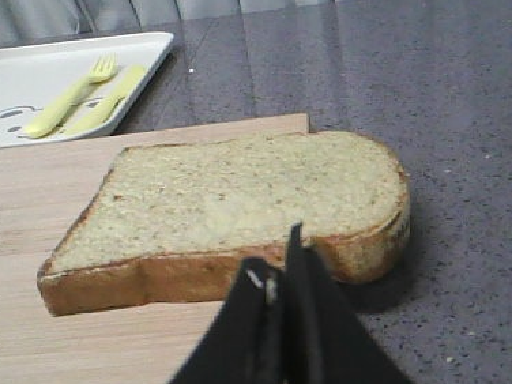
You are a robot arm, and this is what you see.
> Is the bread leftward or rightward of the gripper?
left
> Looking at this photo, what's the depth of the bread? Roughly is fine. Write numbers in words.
twenty-eight centimetres
